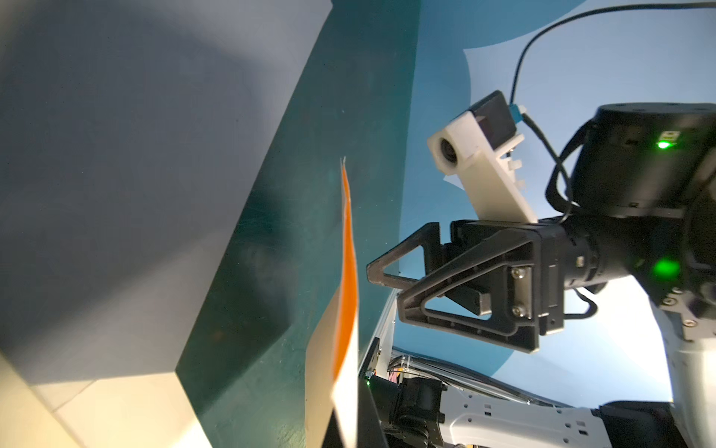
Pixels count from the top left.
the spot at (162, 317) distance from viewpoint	9.8 cm
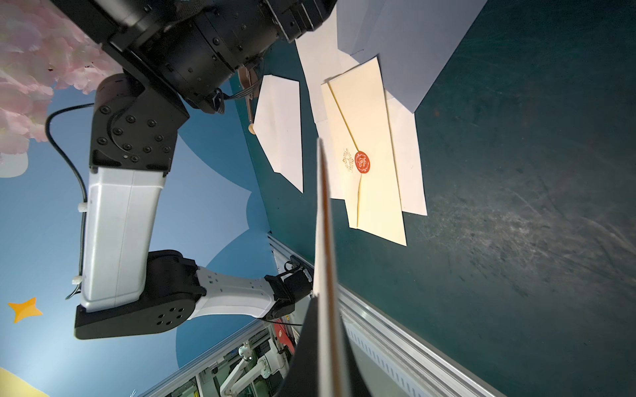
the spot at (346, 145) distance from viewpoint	33.0 cm
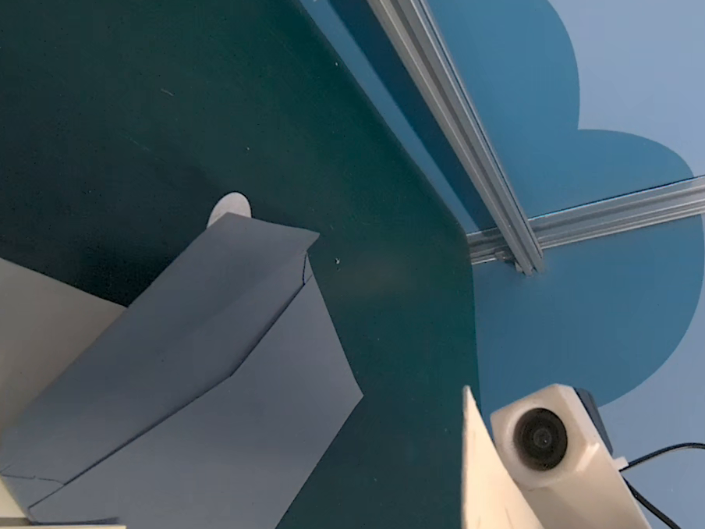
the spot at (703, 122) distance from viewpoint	53.0 cm
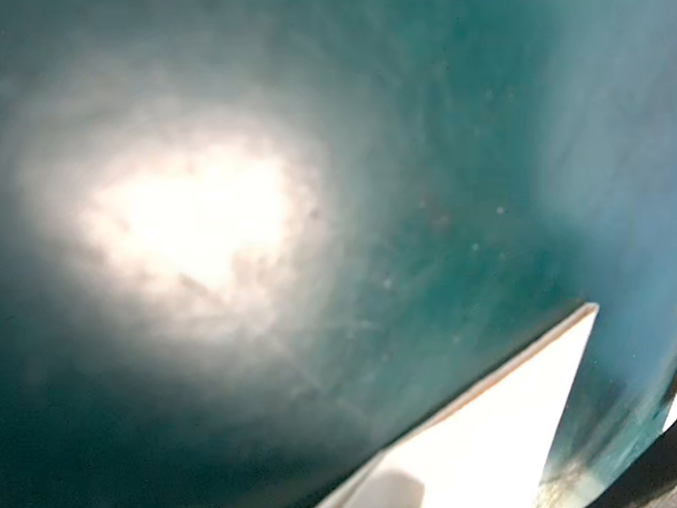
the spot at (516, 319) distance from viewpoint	8.6 cm
